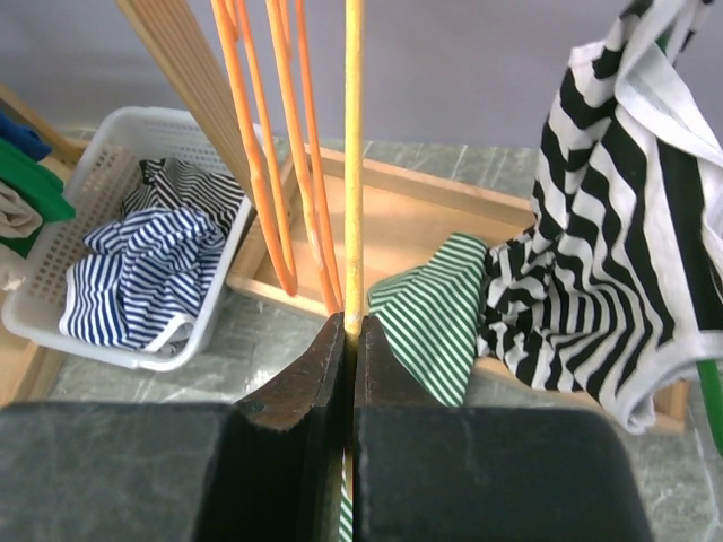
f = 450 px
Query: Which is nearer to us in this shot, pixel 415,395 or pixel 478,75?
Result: That would be pixel 415,395.
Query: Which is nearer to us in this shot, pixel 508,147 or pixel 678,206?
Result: That would be pixel 678,206.
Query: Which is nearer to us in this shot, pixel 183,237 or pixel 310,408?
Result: That would be pixel 310,408.
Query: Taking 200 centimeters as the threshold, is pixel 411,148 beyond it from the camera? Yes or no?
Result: no
